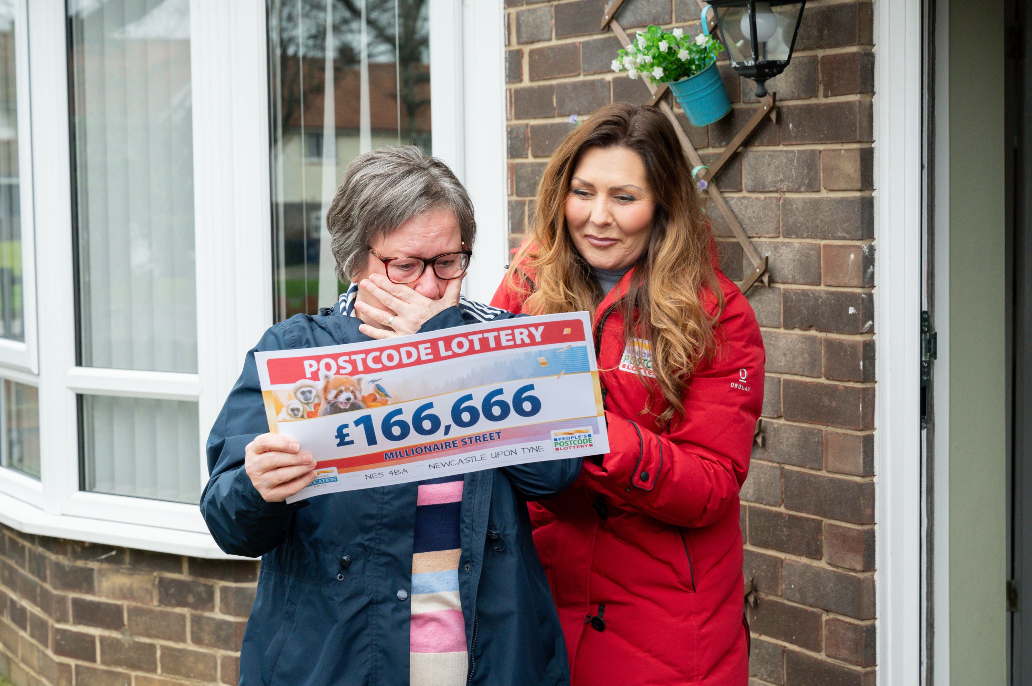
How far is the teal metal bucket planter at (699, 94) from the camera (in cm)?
265.8
